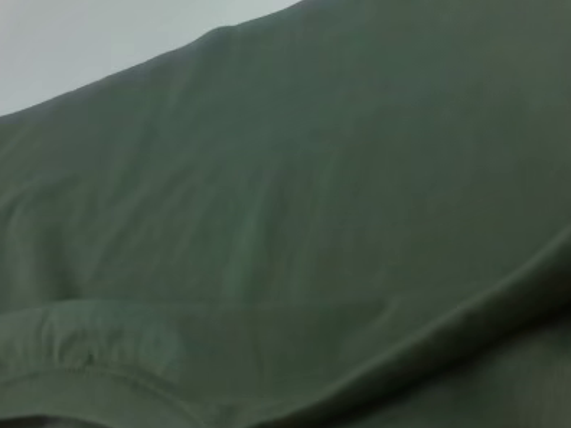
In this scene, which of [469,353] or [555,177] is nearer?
[469,353]

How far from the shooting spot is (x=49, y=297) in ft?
1.47

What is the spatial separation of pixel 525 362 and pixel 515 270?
0.124ft

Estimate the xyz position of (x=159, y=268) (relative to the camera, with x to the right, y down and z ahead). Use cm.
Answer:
(-6.1, 2.6, 41.8)

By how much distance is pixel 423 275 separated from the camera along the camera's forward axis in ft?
1.08

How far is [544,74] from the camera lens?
1.260ft

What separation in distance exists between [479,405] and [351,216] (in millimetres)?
117

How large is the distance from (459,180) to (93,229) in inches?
8.57

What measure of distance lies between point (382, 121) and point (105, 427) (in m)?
0.19

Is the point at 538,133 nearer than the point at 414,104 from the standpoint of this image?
Yes

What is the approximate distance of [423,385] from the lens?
29.3 cm

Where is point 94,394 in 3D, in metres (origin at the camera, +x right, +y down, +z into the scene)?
(-0.082, 0.078, 0.370)

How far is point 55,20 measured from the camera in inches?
32.38

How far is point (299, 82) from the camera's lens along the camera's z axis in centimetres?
48.7

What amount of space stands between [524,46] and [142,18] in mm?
381

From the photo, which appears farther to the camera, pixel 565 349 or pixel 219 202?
pixel 219 202

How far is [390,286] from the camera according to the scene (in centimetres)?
33.3

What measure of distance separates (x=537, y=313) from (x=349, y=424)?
0.07m

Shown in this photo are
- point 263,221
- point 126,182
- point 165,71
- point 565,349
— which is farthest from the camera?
point 165,71

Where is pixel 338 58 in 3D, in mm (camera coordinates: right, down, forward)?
(29, -85, 485)

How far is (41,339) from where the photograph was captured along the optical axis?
0.42 metres

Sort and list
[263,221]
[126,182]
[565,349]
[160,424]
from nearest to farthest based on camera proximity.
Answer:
1. [565,349]
2. [160,424]
3. [263,221]
4. [126,182]

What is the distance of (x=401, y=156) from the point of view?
1.281 feet
